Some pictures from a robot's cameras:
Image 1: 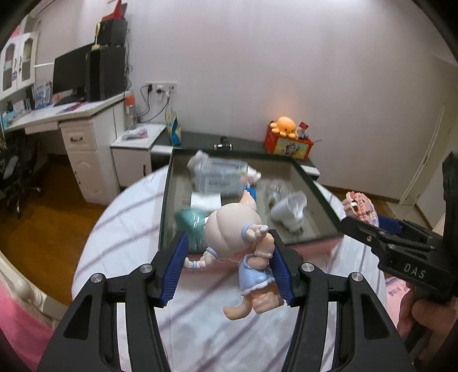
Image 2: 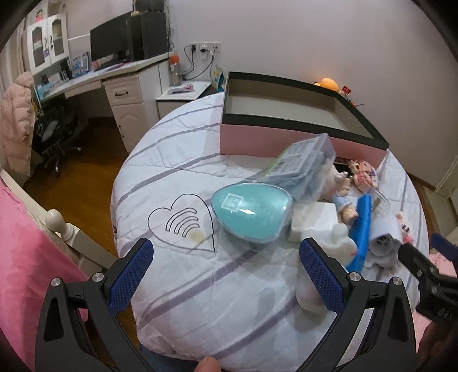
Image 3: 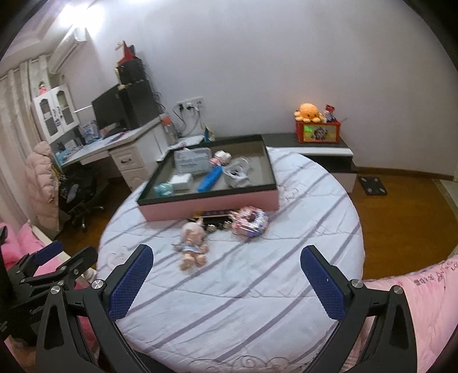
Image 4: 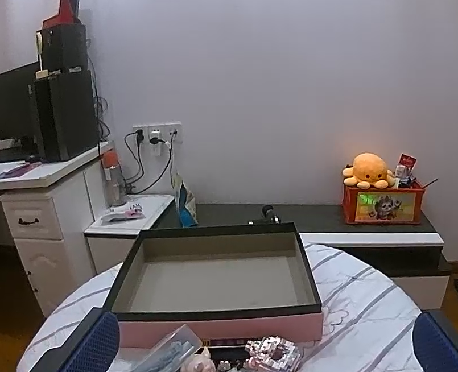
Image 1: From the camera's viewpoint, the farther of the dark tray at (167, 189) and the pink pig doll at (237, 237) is the dark tray.
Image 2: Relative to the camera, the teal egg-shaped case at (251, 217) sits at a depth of 13.6 centimeters.
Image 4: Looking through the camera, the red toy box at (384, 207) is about 131.9 centimeters away.
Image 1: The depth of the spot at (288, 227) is 28.4 centimeters.
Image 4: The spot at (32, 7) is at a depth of 151.1 centimeters.
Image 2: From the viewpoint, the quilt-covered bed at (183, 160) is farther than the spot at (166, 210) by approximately 4.8 centimeters.
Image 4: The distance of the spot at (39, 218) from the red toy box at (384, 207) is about 138.3 centimeters.
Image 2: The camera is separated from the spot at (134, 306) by 11.7 centimeters.
